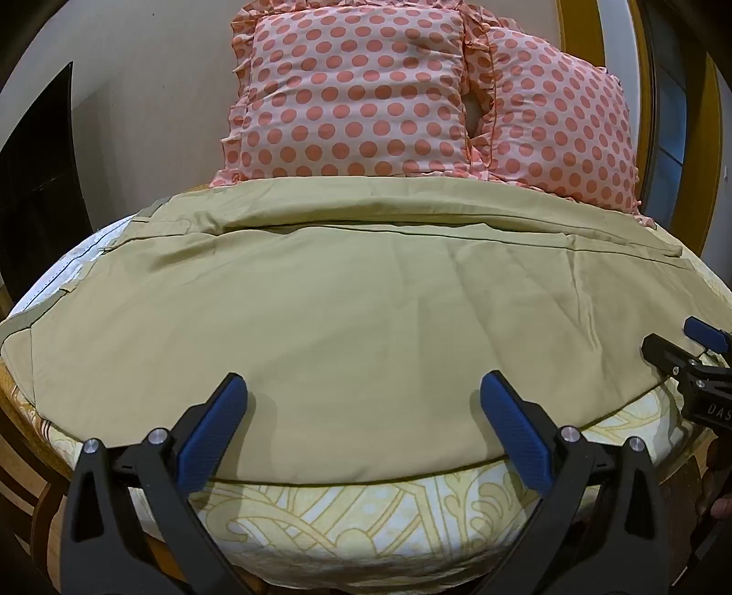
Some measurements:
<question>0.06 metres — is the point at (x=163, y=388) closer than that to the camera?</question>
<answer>no</answer>
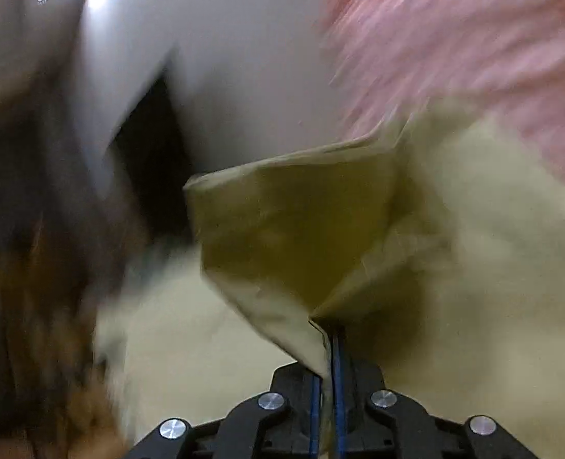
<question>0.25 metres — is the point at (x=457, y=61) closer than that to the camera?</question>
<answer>no</answer>
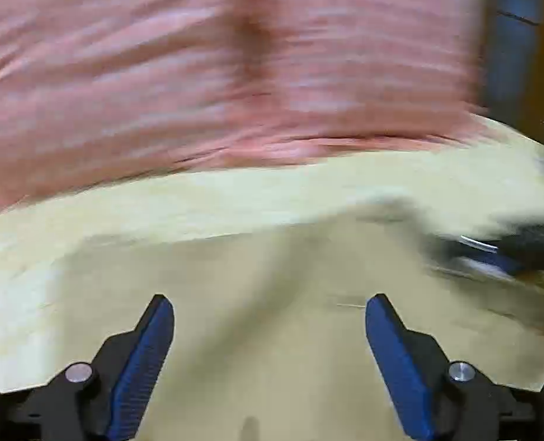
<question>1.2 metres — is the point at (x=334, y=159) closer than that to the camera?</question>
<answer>yes</answer>
